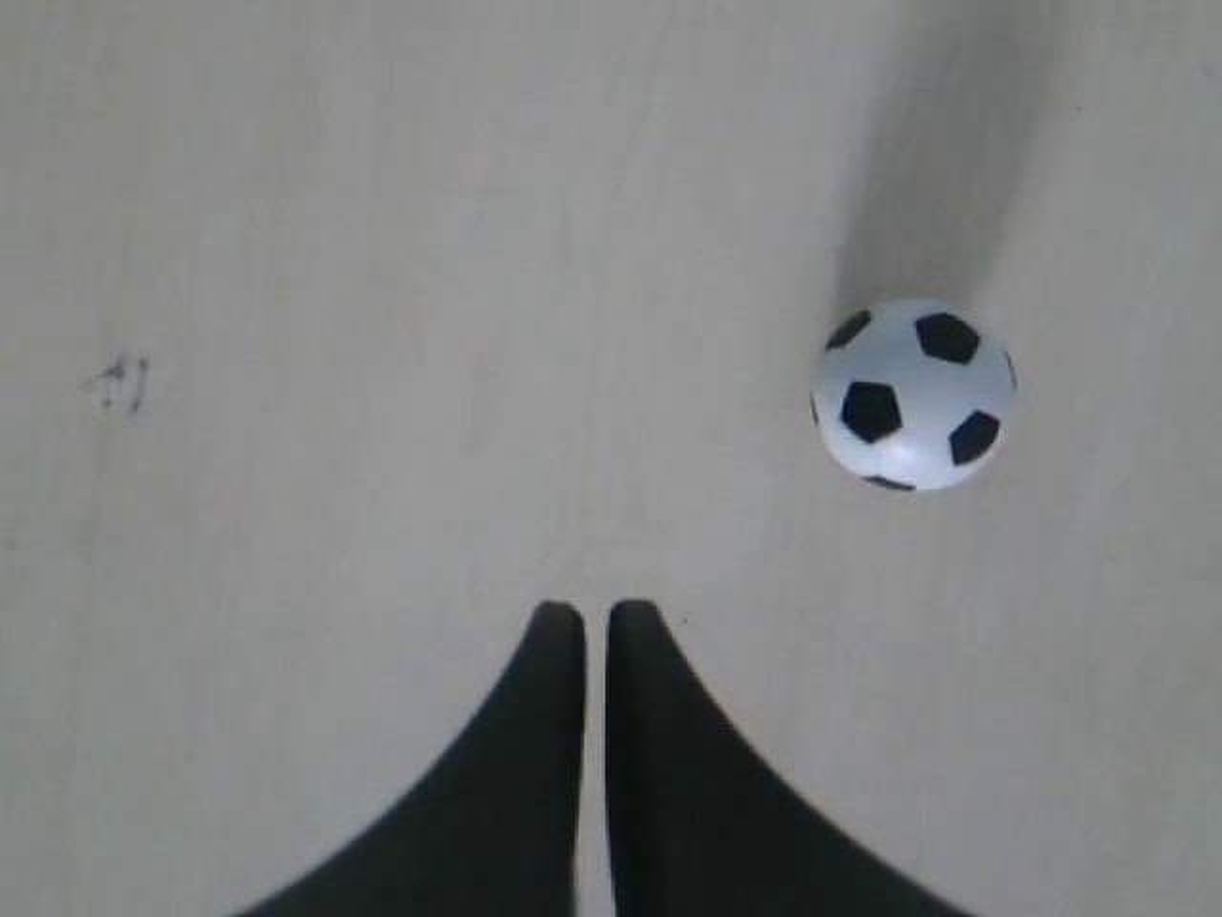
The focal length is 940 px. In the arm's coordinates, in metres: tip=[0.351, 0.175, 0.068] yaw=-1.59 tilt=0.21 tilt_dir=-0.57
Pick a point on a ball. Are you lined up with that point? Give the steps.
Ball: at (913, 390)
Where the gripper would land: (560, 515)
Gap right in the image ≈ 0.056 m
Gap up in the image ≈ 0.030 m
Image right, in the arm's axes = (cos(yaw), sin(yaw)) = (cos(-1.59), sin(-1.59)) = (-0.019, -1.000)
Image up, in the arm's axes = (-sin(yaw), cos(yaw)) = (1.000, -0.019)
Move = gap right * image right + gap up * image up = 0.056 * (-0.019, -1.000) + 0.030 * (1.000, -0.019) = (0.029, -0.057) m
New position = tip + move = (0.351, 0.175) + (0.029, -0.057) = (0.380, 0.118) m
Distance to move = sqrt(0.029^2 + (-0.057)^2) = 0.064 m
Lined up (within 0.02 m)? 0.064 >= 0.02, so no
